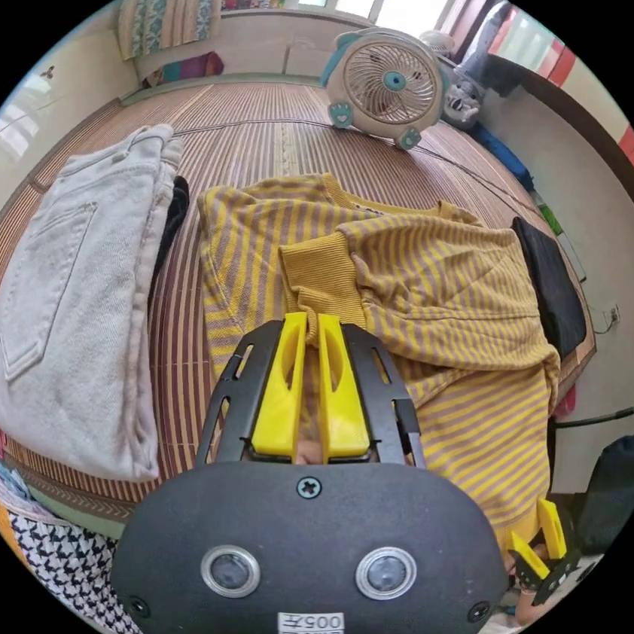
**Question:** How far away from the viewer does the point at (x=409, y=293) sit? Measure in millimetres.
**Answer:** 213 mm

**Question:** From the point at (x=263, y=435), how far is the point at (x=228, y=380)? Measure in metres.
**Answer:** 0.03 m

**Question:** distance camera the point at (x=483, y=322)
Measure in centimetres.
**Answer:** 23 cm

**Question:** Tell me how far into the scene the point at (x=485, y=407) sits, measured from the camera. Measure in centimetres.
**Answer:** 20 cm

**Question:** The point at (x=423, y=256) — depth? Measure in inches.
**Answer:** 9 in

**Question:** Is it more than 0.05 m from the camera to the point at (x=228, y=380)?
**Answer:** yes

